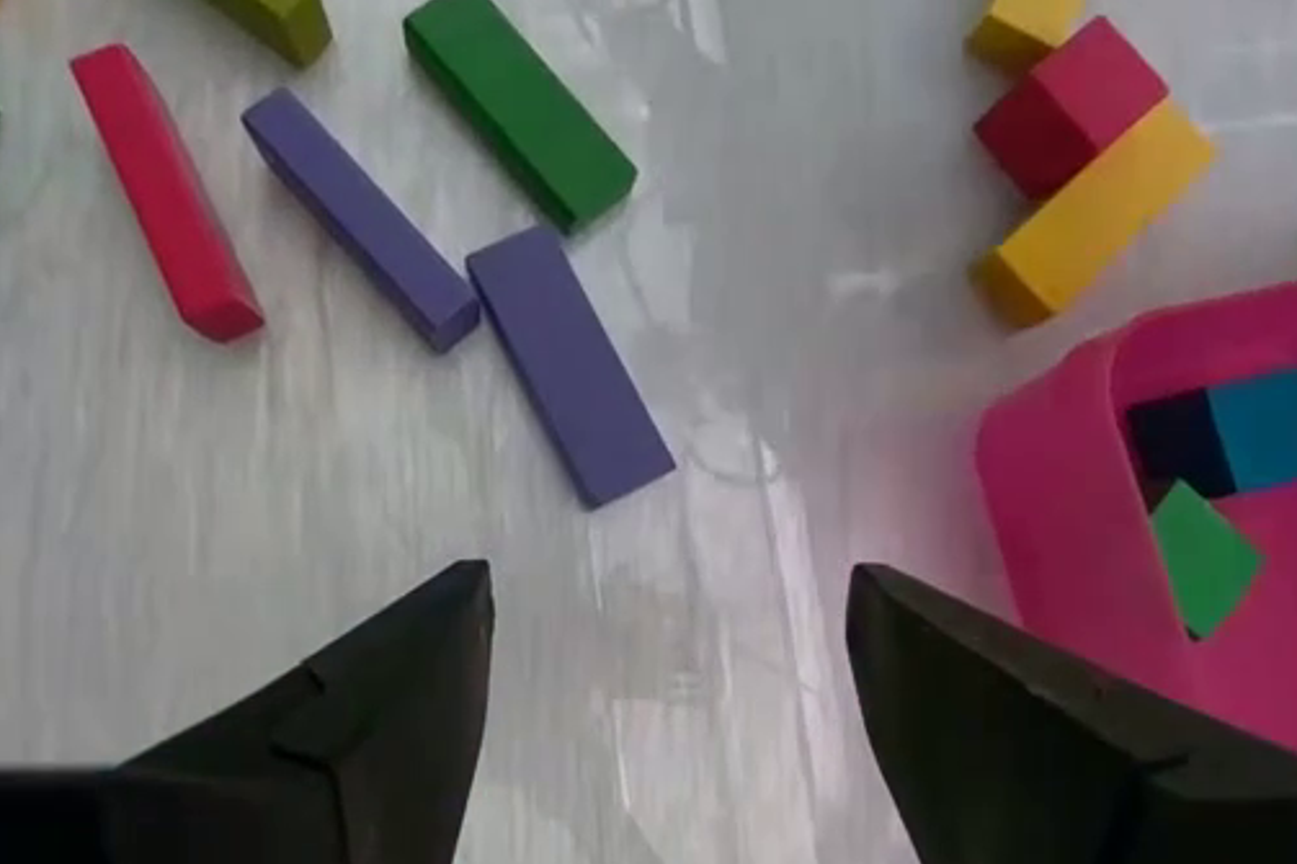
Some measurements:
<question>Rotate the picture so its left edge becomes the top. Is the purple bar at (571, 370) now above or below the red bar at (210, 284)?</question>
<answer>Below.</answer>
<question>From the camera's view, the purple bar at (571, 370) is not on which side of the red bar at (210, 284): right or left?</question>
<answer>Left.</answer>
